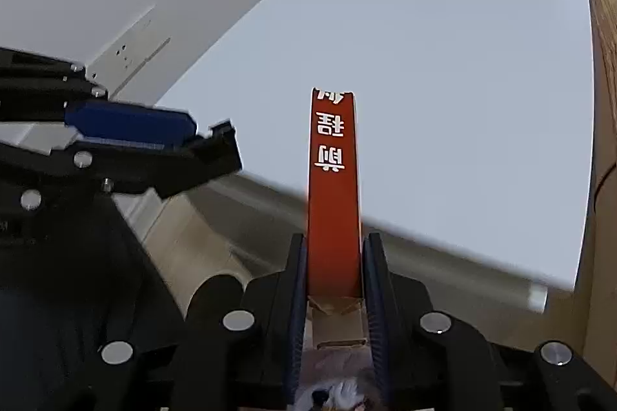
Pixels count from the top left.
Is the width of the red carton at (x=332, y=182) shorter than 3 centimetres?
=> Yes
To reach the black box at (x=220, y=159), does the red carton at (x=332, y=182) need to go left or right, judging by the image?
=> Left
